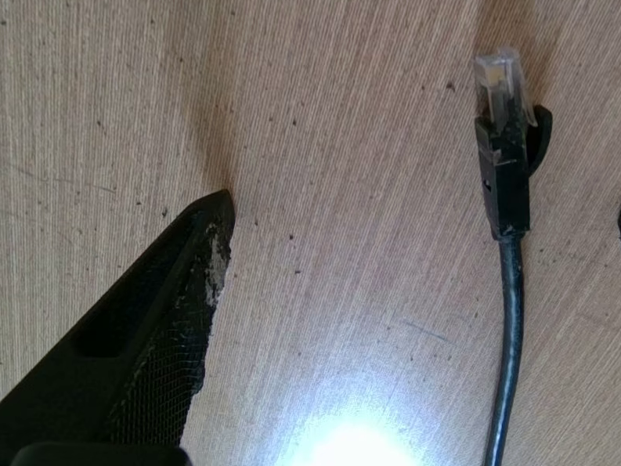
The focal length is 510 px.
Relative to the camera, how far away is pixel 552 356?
0.147 meters

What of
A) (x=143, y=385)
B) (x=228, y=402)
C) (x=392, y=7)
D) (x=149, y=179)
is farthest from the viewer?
(x=228, y=402)

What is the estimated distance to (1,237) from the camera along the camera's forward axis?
0.150m

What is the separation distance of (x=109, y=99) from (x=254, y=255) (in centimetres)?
5.2

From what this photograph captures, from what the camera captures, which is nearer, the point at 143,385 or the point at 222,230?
the point at 143,385

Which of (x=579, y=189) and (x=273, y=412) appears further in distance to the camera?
(x=273, y=412)

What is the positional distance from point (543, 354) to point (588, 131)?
0.230 feet

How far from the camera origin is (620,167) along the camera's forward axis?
0.115 metres

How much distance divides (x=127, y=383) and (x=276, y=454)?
0.126 metres

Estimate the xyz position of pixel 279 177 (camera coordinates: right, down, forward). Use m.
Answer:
(-0.007, -0.014, 0.132)

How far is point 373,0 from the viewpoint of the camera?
0.361 feet

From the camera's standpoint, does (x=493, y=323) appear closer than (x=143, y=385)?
No

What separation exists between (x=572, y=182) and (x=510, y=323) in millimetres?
43

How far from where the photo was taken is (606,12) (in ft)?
0.331

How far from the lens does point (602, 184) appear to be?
0.118 meters

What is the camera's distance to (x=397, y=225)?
0.134 m

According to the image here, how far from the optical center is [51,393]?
0.071 meters

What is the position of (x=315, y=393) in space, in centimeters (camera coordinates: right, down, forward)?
(0.2, 5.2, 16.6)

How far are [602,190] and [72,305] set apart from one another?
5.90 inches

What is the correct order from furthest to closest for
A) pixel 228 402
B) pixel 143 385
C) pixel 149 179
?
pixel 228 402 > pixel 149 179 > pixel 143 385

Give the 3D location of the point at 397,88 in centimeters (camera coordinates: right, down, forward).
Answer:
(2.1, -3.4, 11.8)

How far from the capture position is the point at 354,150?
0.415 ft

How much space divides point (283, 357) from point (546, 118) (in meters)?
0.102
